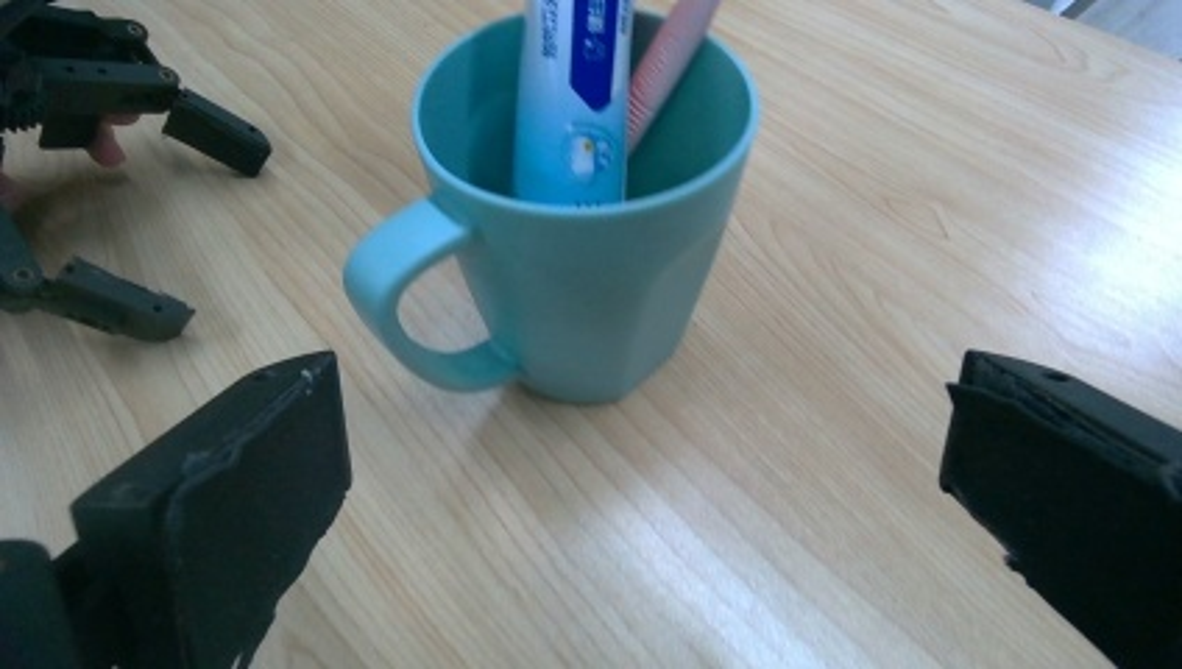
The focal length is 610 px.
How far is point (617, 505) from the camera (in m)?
0.194
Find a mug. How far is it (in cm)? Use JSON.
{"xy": [584, 274], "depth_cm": 14.5}
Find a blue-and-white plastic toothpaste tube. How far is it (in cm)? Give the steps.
Location: (575, 45)
Edges: (519, 100), (625, 104)
Size in pixels = √((625 - 519)² + (104 - 100)²) = 106 px
Real size ≈ 2.7 cm
Depth = focal length · real size / size in pixels = 610 · 2.7 / 106 = 15.5 cm
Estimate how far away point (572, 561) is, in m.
0.185
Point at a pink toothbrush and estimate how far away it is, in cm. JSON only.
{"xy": [678, 37], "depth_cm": 16.5}
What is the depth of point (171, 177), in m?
0.286
